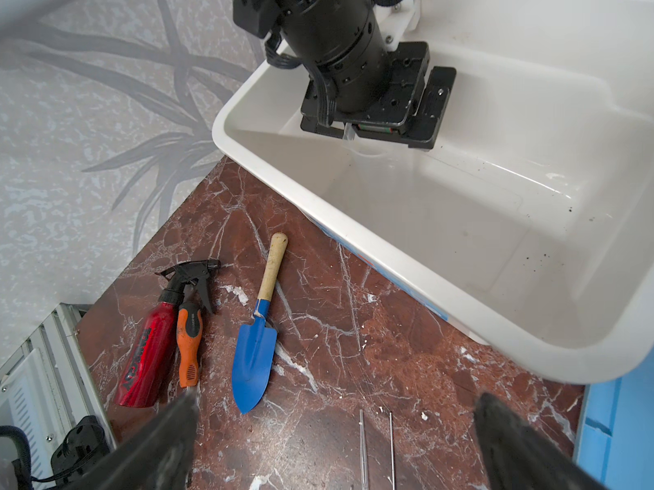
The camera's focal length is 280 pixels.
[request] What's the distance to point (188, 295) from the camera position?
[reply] About 39.8 centimetres
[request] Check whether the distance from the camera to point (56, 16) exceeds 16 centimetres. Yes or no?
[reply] Yes
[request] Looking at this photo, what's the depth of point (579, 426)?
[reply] About 22.8 centimetres
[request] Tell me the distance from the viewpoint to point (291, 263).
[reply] About 38.5 centimetres
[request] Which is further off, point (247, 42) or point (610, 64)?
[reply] Point (247, 42)
